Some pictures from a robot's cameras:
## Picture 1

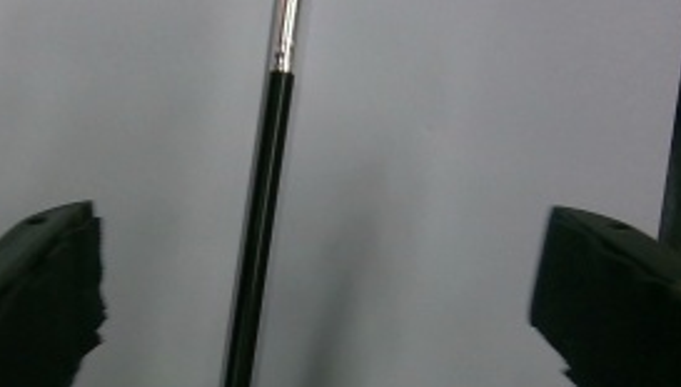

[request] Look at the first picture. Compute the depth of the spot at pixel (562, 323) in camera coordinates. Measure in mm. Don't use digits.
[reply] Ninety-three millimetres
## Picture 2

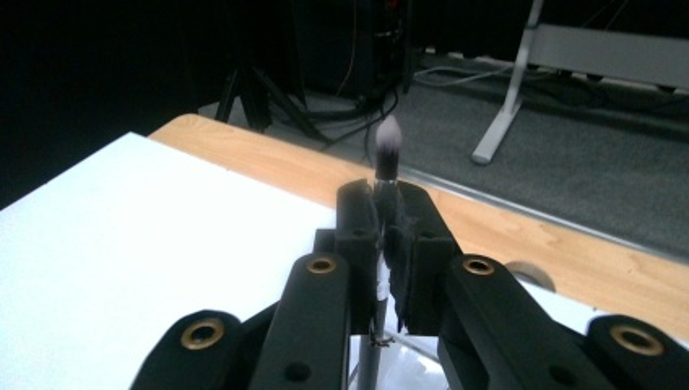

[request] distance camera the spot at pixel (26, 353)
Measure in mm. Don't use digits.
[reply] Two hundred eighty-seven millimetres
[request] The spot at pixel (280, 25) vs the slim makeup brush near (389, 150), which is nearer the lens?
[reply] The slim makeup brush near (389, 150)
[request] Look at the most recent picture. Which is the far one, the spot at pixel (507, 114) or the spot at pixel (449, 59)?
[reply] The spot at pixel (449, 59)
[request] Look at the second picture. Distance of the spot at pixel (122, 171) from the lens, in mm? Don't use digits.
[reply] Four hundred fifty-one millimetres
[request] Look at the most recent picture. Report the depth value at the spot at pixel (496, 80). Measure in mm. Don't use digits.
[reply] One thousand eight hundred seven millimetres
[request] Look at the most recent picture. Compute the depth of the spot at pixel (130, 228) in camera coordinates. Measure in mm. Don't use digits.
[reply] Three hundred eighty millimetres
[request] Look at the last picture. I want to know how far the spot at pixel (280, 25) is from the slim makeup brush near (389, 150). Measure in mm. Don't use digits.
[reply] One thousand three hundred forty-three millimetres
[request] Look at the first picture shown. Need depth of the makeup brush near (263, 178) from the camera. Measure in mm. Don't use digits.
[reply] One hundred sixty-two millimetres
